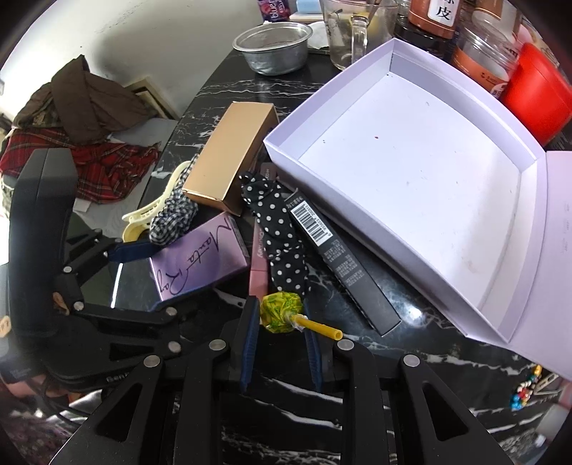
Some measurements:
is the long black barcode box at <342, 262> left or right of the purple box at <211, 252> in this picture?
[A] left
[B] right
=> B
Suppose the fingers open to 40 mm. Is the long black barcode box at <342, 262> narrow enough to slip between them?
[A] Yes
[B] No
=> A
